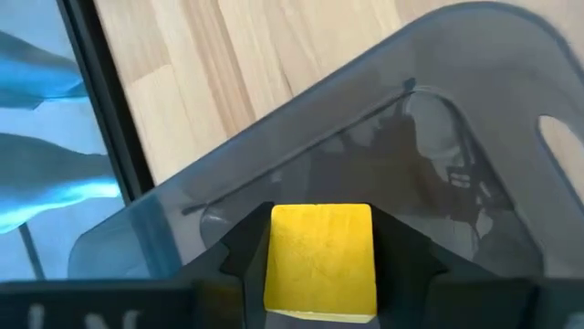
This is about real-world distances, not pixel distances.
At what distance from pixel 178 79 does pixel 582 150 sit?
188 mm

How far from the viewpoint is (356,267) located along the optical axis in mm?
81

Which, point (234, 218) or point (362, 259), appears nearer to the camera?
point (362, 259)

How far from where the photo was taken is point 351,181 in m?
0.147

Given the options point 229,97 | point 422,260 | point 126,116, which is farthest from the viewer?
point 126,116

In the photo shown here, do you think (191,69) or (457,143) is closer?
(457,143)

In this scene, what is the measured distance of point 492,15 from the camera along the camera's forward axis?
0.375 feet

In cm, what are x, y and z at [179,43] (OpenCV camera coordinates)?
(-6.4, -6.8, 16.8)

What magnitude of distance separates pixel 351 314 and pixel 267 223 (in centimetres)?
3.3

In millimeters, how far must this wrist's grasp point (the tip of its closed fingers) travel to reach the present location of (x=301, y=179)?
47

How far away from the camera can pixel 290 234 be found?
3.45 inches

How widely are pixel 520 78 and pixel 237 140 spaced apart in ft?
0.423

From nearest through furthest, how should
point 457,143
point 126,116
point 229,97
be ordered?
point 457,143 → point 229,97 → point 126,116

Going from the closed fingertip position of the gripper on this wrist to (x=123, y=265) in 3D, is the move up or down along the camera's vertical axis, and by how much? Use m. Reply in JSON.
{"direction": "down", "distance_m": 0.051}

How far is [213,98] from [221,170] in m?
0.040

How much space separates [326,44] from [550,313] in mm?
126

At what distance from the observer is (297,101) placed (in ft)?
0.478

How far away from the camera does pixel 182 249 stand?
0.182m

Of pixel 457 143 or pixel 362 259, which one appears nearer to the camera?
pixel 362 259

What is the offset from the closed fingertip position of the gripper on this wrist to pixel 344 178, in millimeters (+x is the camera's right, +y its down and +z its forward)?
(16, -10, 39)

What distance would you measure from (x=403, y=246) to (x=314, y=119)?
0.288ft

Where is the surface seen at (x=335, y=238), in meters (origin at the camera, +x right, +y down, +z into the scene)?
(0.012, 0.022, 0.084)

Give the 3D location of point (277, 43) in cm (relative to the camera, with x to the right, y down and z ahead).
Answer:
(-0.7, -5.9, 14.6)

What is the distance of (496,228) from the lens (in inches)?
4.99

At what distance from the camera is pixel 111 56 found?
0.189 m

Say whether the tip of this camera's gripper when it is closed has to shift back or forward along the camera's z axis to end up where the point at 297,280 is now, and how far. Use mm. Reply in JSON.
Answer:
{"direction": "back", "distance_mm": 27}

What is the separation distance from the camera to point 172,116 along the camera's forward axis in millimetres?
171
